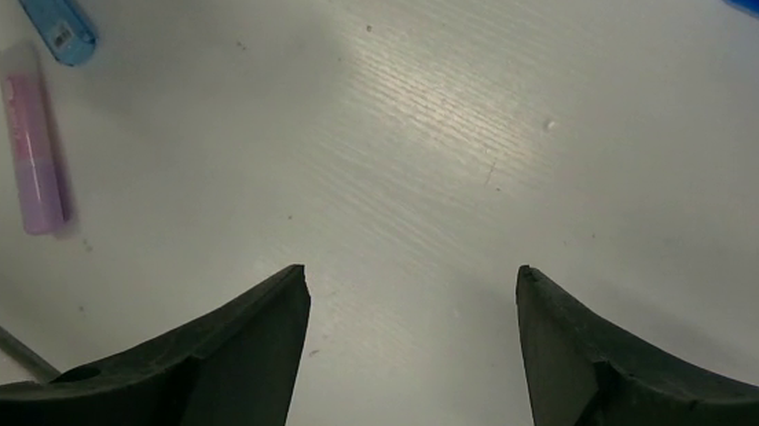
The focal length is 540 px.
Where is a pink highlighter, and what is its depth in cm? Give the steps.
Position in the image: (21, 76)
Edge pixels: (16, 45), (46, 233)
Span in the image = √((46 - 16)² + (233 - 45)²) = 190 px
Actual span ≈ 12.2 cm
Distance = focal length · actual span / span in the image = 540 · 12.2 / 190 = 34.7 cm
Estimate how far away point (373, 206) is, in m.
0.287
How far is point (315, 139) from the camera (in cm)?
29.4
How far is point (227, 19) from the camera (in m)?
0.305
